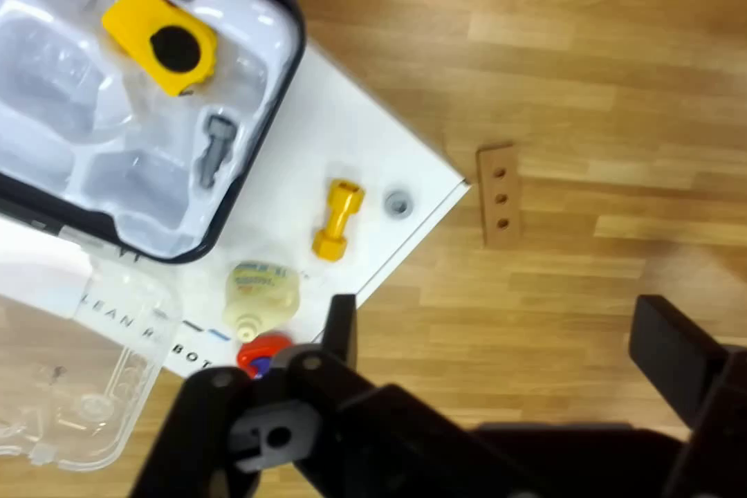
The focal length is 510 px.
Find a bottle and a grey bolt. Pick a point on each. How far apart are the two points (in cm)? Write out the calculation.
Bottle: pixel (261, 282), depth ≈ 40.8 cm
Grey bolt: pixel (222, 128), depth ≈ 34.2 cm
Gap in the image plane ≈ 10.8 cm
Depth gap = 40.8 − 34.2 = 6.6 cm
Straight-line distance = √(gap in the image plane² + depth gap²) = √(10.8² + 6.6²) = 12.7 cm
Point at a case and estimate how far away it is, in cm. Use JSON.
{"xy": [84, 146], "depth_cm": 34.4}
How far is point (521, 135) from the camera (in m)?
0.53
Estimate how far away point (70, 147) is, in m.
0.34
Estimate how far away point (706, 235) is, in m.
0.61
